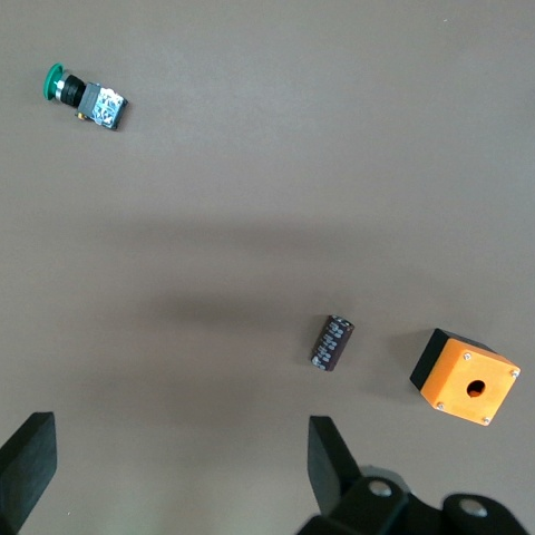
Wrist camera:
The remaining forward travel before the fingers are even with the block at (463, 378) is 30.4 centimeters.
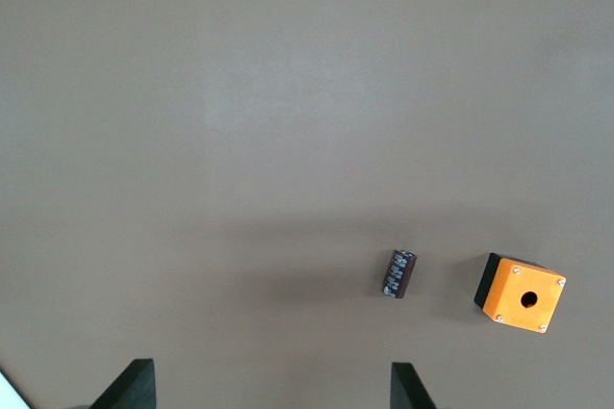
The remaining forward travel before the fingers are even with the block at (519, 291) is 33.4 centimeters.
